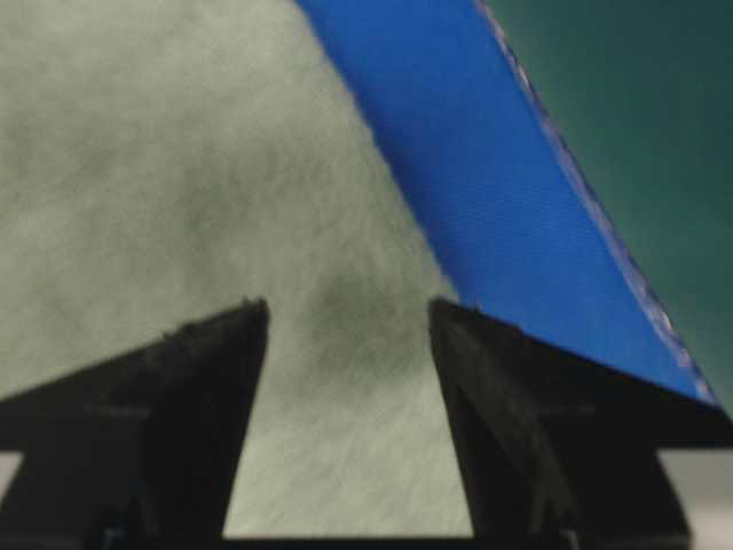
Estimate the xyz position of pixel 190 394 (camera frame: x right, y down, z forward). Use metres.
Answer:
(-0.022, 0.014, 0.095)

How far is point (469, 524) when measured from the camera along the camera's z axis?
7.8 centimetres

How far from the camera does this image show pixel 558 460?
0.237 ft

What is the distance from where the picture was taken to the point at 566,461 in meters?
0.072

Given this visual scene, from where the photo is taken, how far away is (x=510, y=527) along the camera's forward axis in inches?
3.08

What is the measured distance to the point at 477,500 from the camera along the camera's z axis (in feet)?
0.255

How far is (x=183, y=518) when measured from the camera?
7.7cm

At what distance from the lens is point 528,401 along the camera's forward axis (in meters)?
0.083

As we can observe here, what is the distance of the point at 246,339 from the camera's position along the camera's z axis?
0.118 metres

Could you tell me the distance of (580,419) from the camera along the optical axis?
0.255 ft
